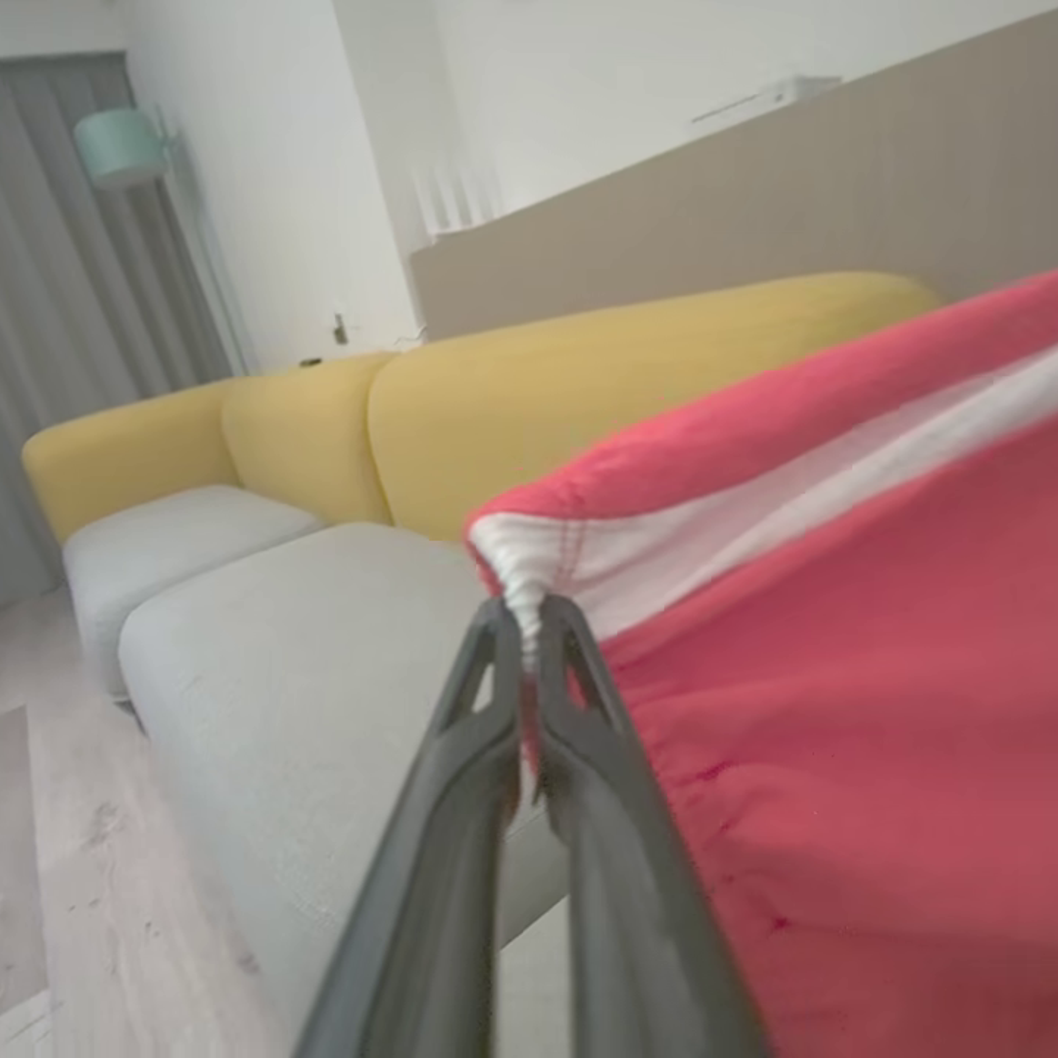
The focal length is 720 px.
### The pale green lamp: how wide?
roughly 0.31 meters

